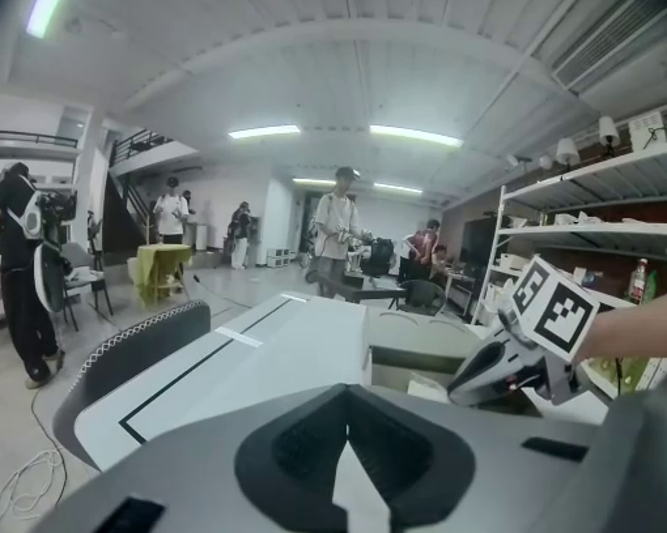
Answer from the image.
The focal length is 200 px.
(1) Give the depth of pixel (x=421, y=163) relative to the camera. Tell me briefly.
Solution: The z-distance from the camera to pixel (x=421, y=163) is 376 centimetres.
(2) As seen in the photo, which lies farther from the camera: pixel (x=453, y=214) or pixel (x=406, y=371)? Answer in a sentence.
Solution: In terms of distance to the camera, between pixel (x=453, y=214) and pixel (x=406, y=371) the larger belongs to pixel (x=453, y=214).
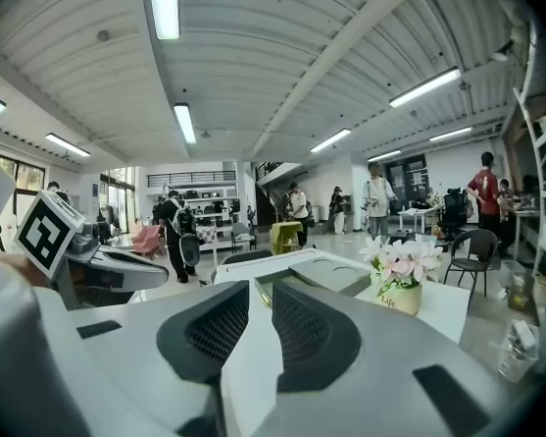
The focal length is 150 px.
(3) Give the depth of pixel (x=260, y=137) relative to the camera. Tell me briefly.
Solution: The z-distance from the camera to pixel (x=260, y=137) is 343 centimetres.
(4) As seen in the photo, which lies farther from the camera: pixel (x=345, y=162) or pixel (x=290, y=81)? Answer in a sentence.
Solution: In terms of distance to the camera, between pixel (x=345, y=162) and pixel (x=290, y=81) the larger belongs to pixel (x=345, y=162).
